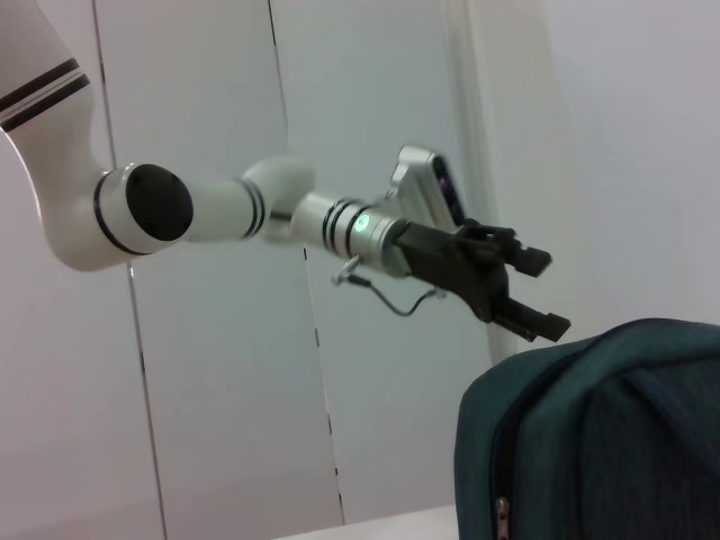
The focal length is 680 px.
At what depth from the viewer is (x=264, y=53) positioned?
60.55 inches

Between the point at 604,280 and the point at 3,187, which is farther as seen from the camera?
the point at 3,187

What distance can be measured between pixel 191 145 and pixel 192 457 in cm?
68.7

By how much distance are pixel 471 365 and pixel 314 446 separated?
39.8cm

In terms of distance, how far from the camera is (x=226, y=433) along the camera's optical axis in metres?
1.52

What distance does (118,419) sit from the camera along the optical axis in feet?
4.87

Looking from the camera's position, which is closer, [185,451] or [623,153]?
[623,153]

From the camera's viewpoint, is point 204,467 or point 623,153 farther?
point 204,467

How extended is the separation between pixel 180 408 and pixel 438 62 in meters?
0.94

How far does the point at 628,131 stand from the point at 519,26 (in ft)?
1.19

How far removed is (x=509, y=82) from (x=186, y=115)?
71.7 cm

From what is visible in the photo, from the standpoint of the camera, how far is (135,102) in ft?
4.93

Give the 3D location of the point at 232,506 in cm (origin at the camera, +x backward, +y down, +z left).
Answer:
(-150.8, 51.4, 29.8)

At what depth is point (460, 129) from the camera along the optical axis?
1.47 metres

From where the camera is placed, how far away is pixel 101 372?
148.4 cm

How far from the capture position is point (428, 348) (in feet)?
4.97

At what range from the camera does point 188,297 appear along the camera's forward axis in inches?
59.89

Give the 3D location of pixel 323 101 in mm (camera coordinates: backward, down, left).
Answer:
(-1515, -380, 99)

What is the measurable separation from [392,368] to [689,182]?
863mm

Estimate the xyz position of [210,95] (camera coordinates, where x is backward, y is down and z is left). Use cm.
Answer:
(-152.2, -39.6, 34.9)

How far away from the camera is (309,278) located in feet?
5.07
